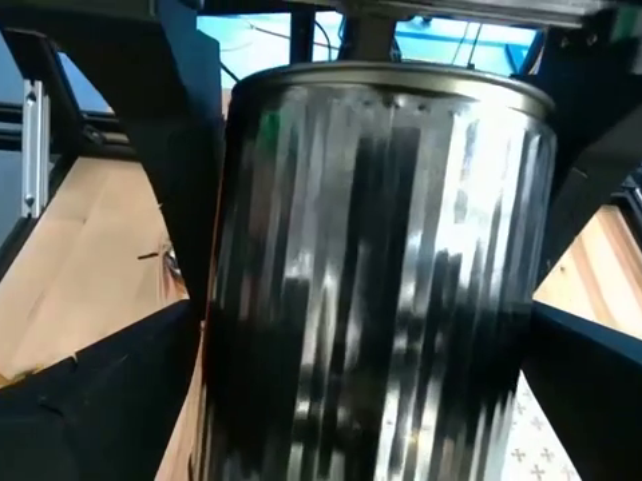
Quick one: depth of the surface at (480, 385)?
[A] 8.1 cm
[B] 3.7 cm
[A] 8.1 cm
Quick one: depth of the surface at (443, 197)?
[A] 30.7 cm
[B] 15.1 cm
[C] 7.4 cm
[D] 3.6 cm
[C] 7.4 cm
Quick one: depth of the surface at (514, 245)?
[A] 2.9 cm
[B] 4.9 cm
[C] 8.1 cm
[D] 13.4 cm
[C] 8.1 cm
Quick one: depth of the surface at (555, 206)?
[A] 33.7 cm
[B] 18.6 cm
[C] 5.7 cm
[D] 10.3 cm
[D] 10.3 cm
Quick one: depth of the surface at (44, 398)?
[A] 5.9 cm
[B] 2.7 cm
[A] 5.9 cm
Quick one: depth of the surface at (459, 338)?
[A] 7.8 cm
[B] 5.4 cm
[A] 7.8 cm
